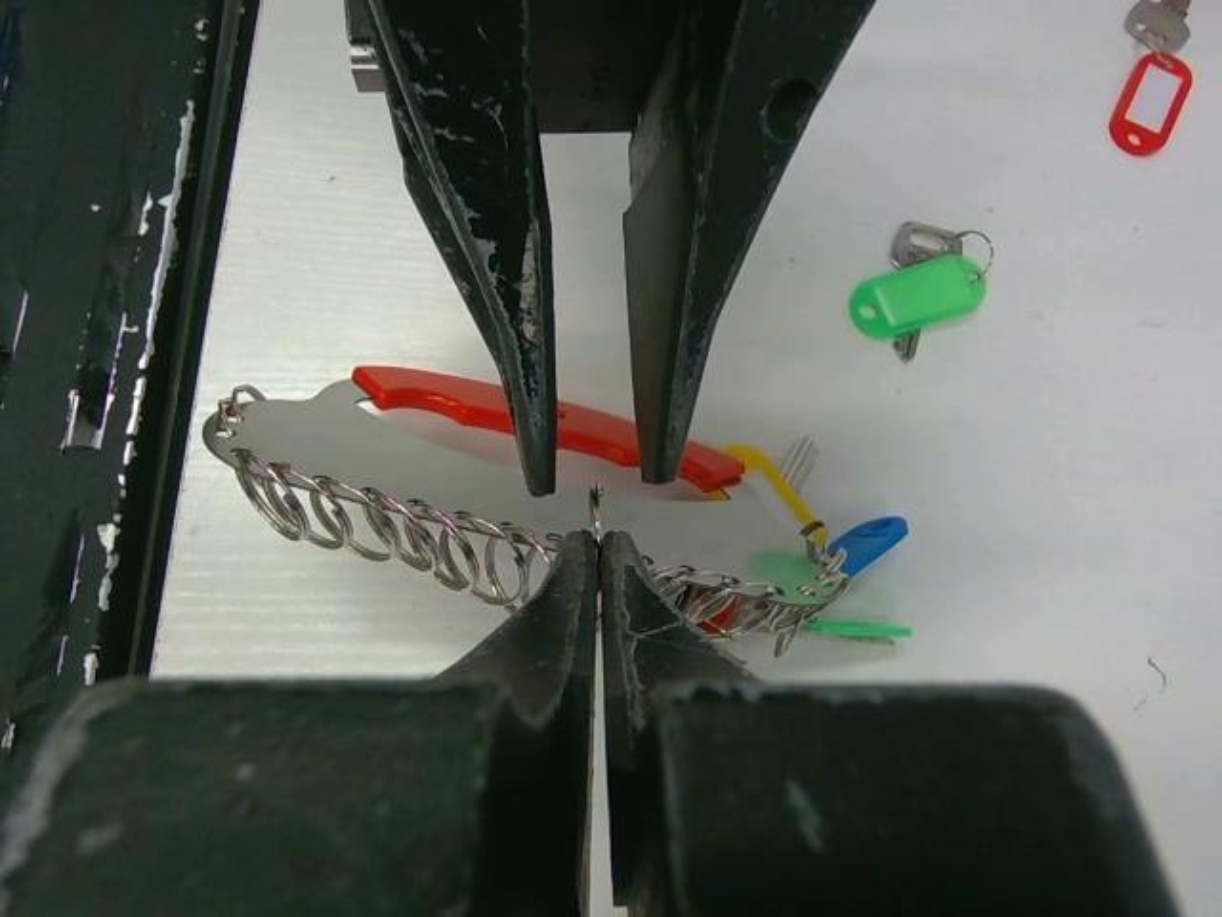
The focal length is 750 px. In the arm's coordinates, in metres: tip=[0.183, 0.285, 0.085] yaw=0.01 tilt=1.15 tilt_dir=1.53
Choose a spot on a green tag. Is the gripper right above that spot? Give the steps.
Green tag: at (936, 291)
Going straight down, the gripper lands at: (572, 583)
Gap right in the picture ~ 0.122 m
Gap up in the picture ~ 0.099 m
Picture right, in the arm's axes = (cos(yaw), sin(yaw)) = (cos(0.01), sin(0.01)) = (1.000, 0.010)
Picture up, in the arm's axes = (-sin(yaw), cos(yaw)) = (-0.010, 1.000)
Move = gap right * picture right + gap up * picture up = 0.122 * (1.000, 0.010) + 0.099 * (-0.010, 1.000) = (0.121, 0.100) m
Target = tip + move = (0.183, 0.285) + (0.121, 0.100) = (0.304, 0.385) m
Length of the move = sqrt(0.121**2 + 0.100**2) = 0.157 m
Lined up (within 0.02 m)? 0.157 >= 0.02, so no
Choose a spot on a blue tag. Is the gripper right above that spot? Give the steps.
Blue tag: at (871, 539)
Going straight down, the gripper lands at: (572, 583)
Gap right in the picture ~ 0.090 m
Gap up in the picture ~ 0.013 m
Picture right, in the arm's axes = (cos(yaw), sin(yaw)) = (cos(0.01), sin(0.01)) = (1.000, 0.010)
Picture up, in the arm's axes = (-sin(yaw), cos(yaw)) = (-0.010, 1.000)
Move = gap right * picture right + gap up * picture up = 0.090 * (1.000, 0.010) + 0.013 * (-0.010, 1.000) = (0.090, 0.014) m
Target = tip + move = (0.183, 0.285) + (0.090, 0.014) = (0.273, 0.299) m
Length of the move = sqrt(0.090**2 + 0.014**2) = 0.091 m
Lined up (within 0.02 m)? 0.091 >= 0.02, so no
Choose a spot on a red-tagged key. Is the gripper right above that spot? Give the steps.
Red-tagged key: at (1142, 119)
Going straight down, the gripper lands at: (572, 583)
Gap right in the picture ~ 0.218 m
Gap up in the picture ~ 0.180 m
Picture right, in the arm's axes = (cos(yaw), sin(yaw)) = (cos(0.01), sin(0.01)) = (1.000, 0.010)
Picture up, in the arm's axes = (-sin(yaw), cos(yaw)) = (-0.010, 1.000)
Move = gap right * picture right + gap up * picture up = 0.218 * (1.000, 0.010) + 0.180 * (-0.010, 1.000) = (0.216, 0.182) m
Target = tip + move = (0.183, 0.285) + (0.216, 0.182) = (0.399, 0.467) m
Length of the move = sqrt(0.216**2 + 0.182**2) = 0.282 m
Lined up (within 0.02 m)? 0.282 >= 0.02, so no
